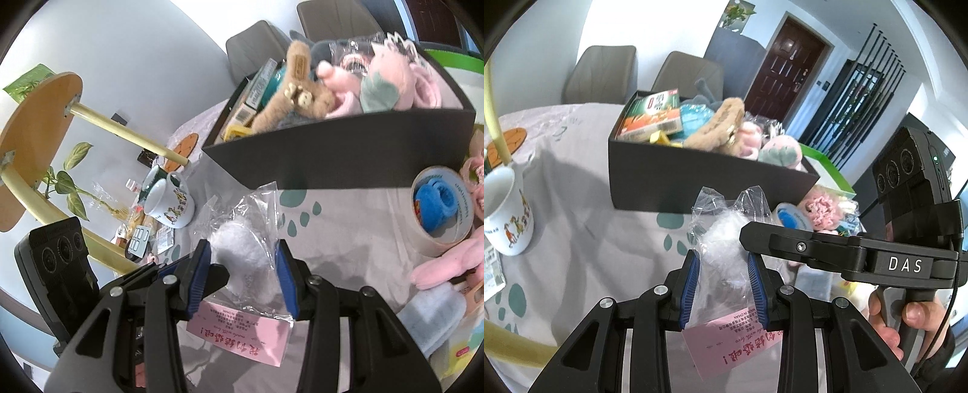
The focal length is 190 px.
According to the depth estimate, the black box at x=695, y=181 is 23 centimetres from the camera.
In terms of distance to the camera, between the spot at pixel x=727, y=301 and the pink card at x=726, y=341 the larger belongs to the spot at pixel x=727, y=301.
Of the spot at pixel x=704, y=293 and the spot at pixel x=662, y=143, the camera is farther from the spot at pixel x=662, y=143.
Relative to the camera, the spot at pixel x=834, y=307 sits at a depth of 6 centimetres.
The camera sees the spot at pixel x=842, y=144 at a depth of 211 centimetres.
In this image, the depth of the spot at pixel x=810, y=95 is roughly 258 centimetres.
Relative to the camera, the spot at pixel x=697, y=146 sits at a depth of 20 centimetres.
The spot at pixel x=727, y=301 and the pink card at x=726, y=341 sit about 3 centimetres from each other.
